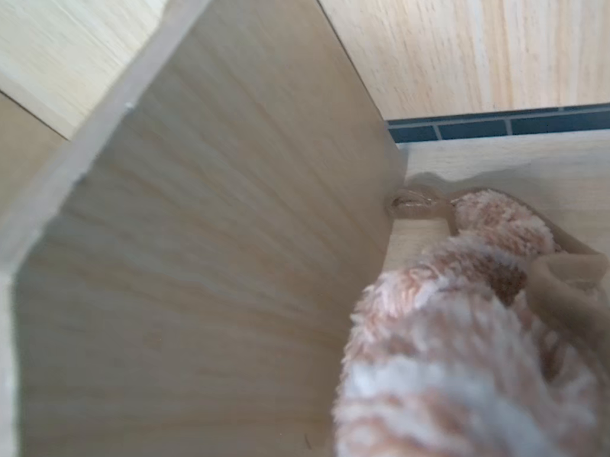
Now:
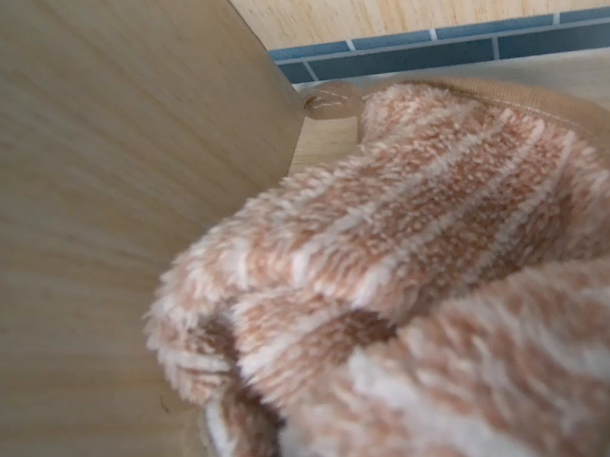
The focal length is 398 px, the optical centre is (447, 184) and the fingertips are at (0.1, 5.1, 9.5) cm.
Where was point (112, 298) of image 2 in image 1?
[284, 347]
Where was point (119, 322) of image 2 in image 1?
[284, 367]
